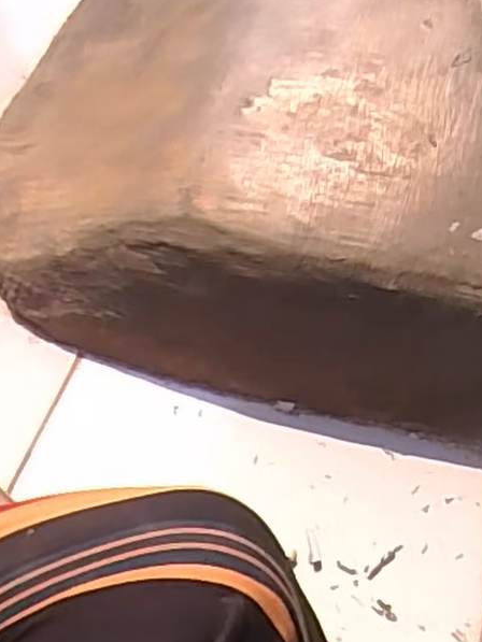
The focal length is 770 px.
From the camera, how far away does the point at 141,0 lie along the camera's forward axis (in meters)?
0.68

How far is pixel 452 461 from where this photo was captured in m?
0.47

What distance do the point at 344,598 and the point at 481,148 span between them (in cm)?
28.7

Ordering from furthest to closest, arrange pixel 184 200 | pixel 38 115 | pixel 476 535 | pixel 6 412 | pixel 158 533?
pixel 38 115 → pixel 6 412 → pixel 184 200 → pixel 476 535 → pixel 158 533

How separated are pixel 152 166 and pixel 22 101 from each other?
199 millimetres

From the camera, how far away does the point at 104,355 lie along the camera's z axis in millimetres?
540

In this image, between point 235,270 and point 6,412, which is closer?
point 235,270

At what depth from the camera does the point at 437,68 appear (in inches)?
20.21

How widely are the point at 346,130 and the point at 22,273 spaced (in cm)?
24.7

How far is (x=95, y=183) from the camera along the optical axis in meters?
0.55

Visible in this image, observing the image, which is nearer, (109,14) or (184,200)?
(184,200)

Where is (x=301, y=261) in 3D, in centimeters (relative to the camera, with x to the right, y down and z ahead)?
(3.7, -3.6, 46.1)

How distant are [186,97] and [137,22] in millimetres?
146

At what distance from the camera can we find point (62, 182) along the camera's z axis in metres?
0.57

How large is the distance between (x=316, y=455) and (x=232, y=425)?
0.06m

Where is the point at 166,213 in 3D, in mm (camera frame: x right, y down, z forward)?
(-47, -69, 496)

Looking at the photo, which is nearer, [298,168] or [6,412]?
[298,168]

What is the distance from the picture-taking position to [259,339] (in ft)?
1.61

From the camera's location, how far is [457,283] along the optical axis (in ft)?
1.45

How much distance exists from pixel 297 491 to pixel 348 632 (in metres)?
0.09

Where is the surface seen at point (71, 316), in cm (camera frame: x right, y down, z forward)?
(-11.5, -0.3, 53.9)

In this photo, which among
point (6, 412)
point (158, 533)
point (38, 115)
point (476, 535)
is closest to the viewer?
point (158, 533)

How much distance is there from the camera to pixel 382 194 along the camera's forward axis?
0.47m
